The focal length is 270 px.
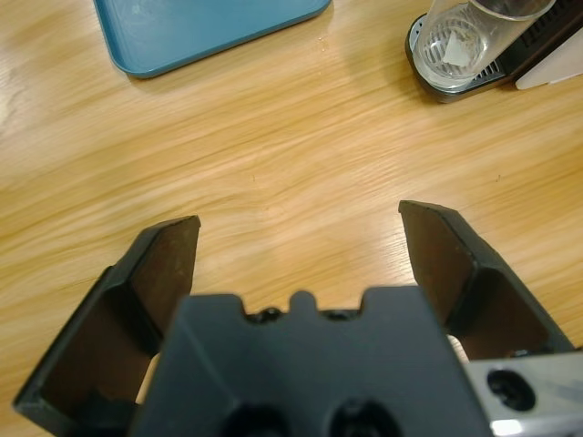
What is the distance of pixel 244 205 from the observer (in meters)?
0.267

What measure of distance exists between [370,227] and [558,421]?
22.9 cm

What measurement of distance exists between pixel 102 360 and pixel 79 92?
1.070ft

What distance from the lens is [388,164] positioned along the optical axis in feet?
0.880

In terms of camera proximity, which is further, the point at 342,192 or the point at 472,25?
the point at 342,192

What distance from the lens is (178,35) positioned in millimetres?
275

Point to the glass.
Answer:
[469,41]

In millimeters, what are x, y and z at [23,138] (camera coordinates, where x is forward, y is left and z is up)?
(273, 286, 101)

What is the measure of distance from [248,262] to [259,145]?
0.118 m

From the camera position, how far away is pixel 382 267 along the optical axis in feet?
0.862

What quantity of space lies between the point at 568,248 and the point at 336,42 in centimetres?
31.0

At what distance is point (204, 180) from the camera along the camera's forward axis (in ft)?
0.882

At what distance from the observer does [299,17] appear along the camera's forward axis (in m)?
0.269

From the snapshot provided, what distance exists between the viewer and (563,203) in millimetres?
264

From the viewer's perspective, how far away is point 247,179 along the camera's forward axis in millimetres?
269

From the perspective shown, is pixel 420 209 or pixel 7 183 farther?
pixel 7 183

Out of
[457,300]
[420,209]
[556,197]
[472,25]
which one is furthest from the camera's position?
[556,197]

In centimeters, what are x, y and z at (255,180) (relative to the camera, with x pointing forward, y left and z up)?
(26.9, 4.2, 5.5)
